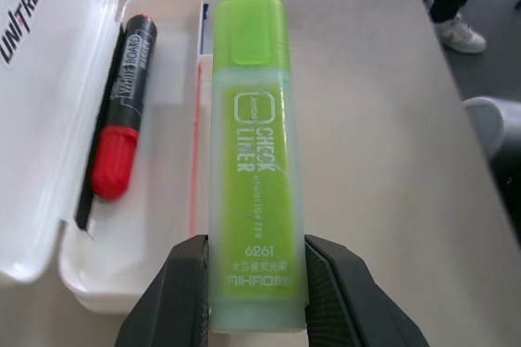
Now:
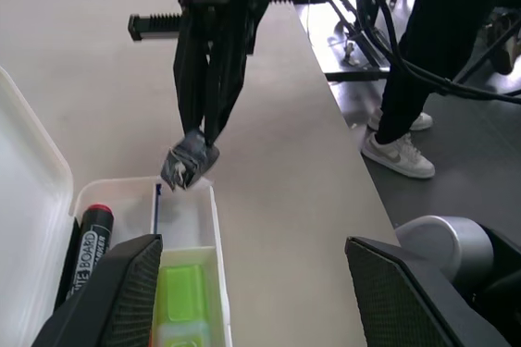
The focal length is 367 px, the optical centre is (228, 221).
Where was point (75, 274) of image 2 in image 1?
[121, 67]
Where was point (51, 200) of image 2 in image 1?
[96, 5]
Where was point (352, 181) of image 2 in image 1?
[406, 32]
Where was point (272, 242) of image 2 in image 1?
[316, 78]
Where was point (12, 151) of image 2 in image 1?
out of view
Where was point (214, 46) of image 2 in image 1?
out of view
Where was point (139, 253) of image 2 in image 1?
on the gripper
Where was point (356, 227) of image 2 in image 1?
[405, 73]
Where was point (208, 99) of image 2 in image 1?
out of view
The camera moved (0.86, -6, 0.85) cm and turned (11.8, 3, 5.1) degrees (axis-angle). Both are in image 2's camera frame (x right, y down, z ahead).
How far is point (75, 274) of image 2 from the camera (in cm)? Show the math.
Match in image 1: (121, 67)
Lens distortion: small
With the camera's turn undone = (121, 67) rotated by (-11.8, -3, -5.1) degrees = (97, 158)
Disparity in y = 158 - 274 = -116 px
Pixels from centre = 158 - 221 = -63 px
Depth = (focal length · move down - pixels from centre · move ahead) / disparity = (367 · (-6) - (-63) · 0.85) / (-116) = (-2202 - (-53.55)) / (-116) = -2148.45 / (-116) = 18.5 cm
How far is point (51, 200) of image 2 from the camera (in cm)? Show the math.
Match in image 1: (96, 5)
Lens distortion: small
With the camera's turn undone = (96, 5) rotated by (-11.8, -3, -5.1) degrees = (72, 106)
Disparity in y = 106 - 200 = -94 px
Pixels from centre = 106 - 221 = -115 px
Depth = (focal length · move down - pixels from centre · move ahead) / disparity = (367 · (-6) - (-115) · 0.85) / (-94) = (-2202 - (-97.75)) / (-94) = -2104.25 / (-94) = 22.4 cm
